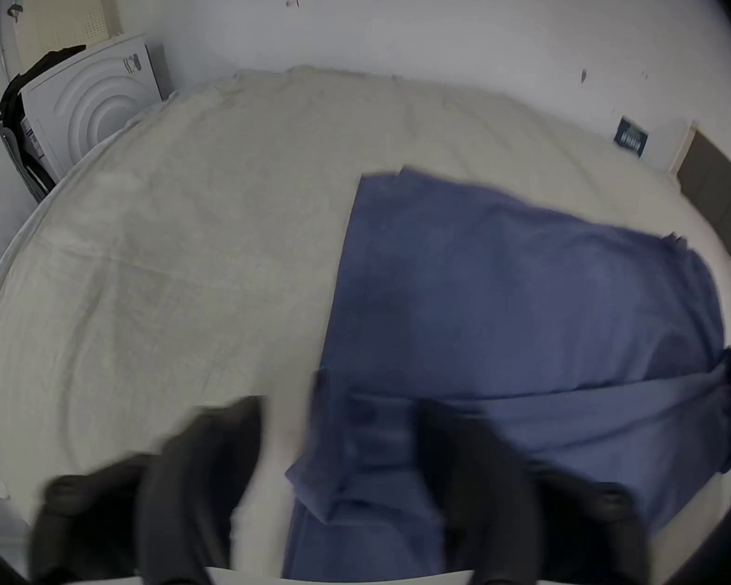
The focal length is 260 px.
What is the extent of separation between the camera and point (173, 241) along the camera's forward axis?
18.9cm

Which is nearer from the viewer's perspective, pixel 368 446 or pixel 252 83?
pixel 368 446

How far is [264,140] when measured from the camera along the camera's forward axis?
287 mm

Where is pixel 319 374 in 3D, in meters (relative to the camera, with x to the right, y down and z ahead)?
(-0.025, 0.046, 0.142)

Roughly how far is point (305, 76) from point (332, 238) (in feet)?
2.15

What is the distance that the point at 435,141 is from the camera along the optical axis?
295 mm

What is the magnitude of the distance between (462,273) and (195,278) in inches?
7.75

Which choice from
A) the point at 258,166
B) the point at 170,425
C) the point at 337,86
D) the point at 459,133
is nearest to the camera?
the point at 170,425

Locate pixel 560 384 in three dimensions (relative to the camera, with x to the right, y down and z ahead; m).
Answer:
(0.131, 0.062, 0.140)

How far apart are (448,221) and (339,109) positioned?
0.30m

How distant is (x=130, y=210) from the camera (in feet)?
0.70

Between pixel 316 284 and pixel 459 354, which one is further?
pixel 316 284

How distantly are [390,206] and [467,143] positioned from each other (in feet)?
0.63

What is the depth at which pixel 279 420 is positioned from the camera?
0.417 feet

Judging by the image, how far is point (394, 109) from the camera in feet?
1.21

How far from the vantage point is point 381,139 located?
28.8 centimetres

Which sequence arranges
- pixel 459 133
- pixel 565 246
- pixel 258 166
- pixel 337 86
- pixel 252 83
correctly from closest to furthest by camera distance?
pixel 565 246 → pixel 258 166 → pixel 459 133 → pixel 337 86 → pixel 252 83

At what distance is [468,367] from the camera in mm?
147

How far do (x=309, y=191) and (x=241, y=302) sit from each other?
0.403ft

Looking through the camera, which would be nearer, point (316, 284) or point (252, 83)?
point (316, 284)

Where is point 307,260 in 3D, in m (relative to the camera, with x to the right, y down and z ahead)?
(-0.042, -0.023, 0.184)

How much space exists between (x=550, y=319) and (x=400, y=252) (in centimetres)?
12.4

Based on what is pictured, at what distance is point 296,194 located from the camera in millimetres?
222
